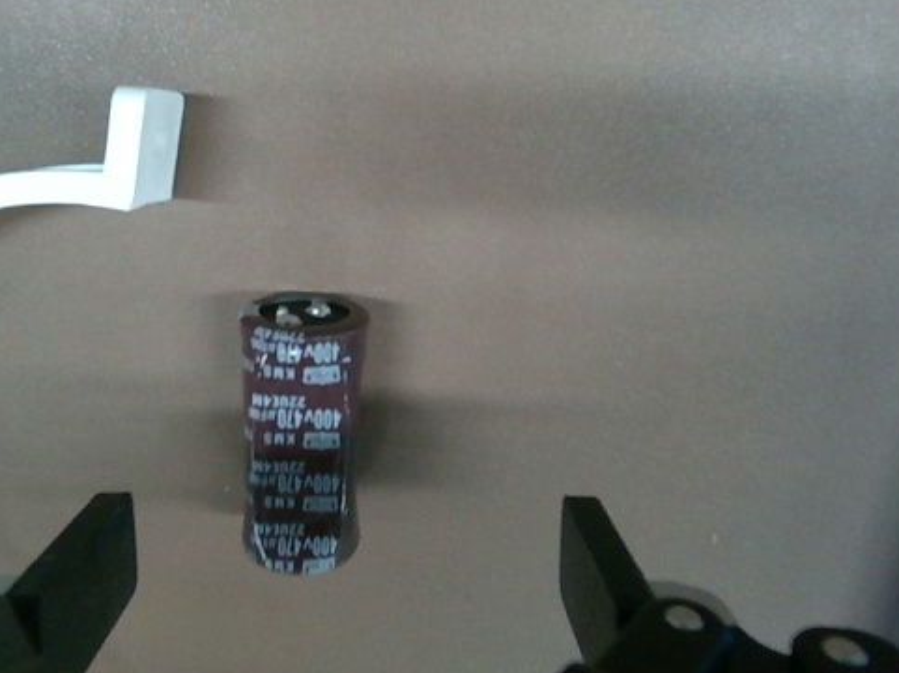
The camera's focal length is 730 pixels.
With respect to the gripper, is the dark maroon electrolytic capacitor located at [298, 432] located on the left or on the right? Left, I think.
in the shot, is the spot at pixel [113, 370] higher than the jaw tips Yes.
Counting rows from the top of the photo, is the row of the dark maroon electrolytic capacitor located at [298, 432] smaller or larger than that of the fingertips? The row number is smaller for the dark maroon electrolytic capacitor located at [298, 432].
